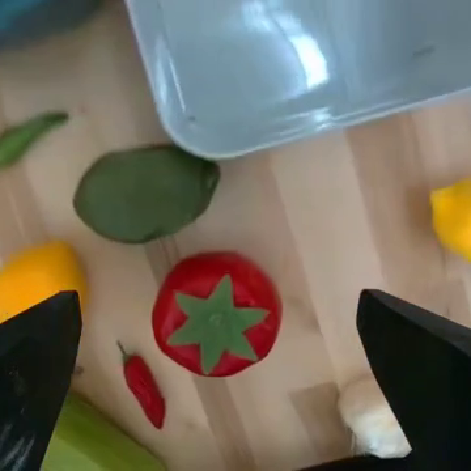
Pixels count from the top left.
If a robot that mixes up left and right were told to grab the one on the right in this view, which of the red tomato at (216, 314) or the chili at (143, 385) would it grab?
the chili
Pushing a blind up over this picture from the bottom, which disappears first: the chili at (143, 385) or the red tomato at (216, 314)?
the chili
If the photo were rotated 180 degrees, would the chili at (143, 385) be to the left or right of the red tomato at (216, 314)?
right
